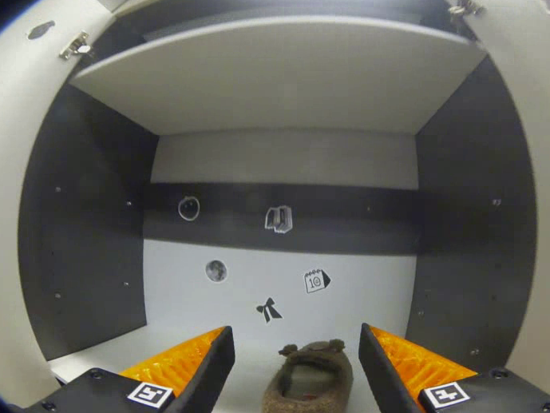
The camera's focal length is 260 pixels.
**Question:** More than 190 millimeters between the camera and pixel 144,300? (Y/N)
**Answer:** Y

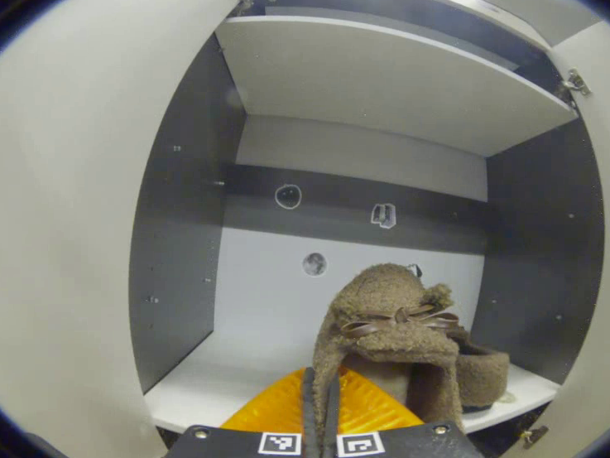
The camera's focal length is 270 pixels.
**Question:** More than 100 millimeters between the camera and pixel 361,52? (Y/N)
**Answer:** Y

